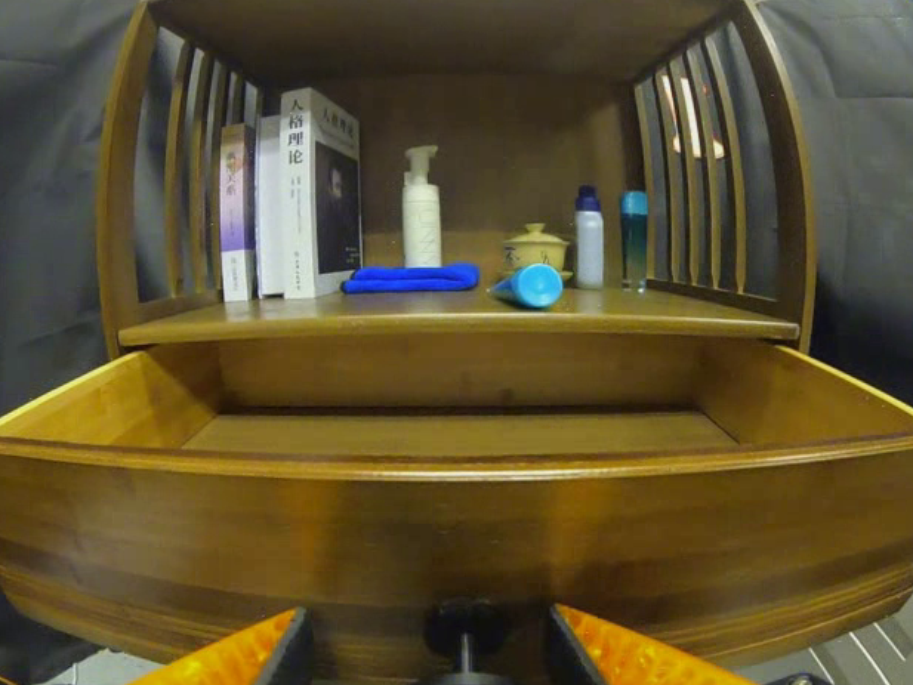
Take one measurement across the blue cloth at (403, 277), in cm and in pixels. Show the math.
Real span ≈ 14.2 cm
Opposite edges: (346, 279), (478, 276)
Apparent span = √((478 − 346)² + (279 − 276)²) = 132 px
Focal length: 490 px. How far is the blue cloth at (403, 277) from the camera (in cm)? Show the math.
Depth = focal length × real span / apparent span = 490 × 14.2 / 132 = 52.7 cm
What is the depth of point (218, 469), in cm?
13.3
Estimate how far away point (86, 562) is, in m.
0.154
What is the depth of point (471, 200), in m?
0.605
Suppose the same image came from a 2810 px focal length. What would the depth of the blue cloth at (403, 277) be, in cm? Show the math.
Depth = focal length × real span / apparent span = 2810 × 14.2 / 132 = 302.3 cm
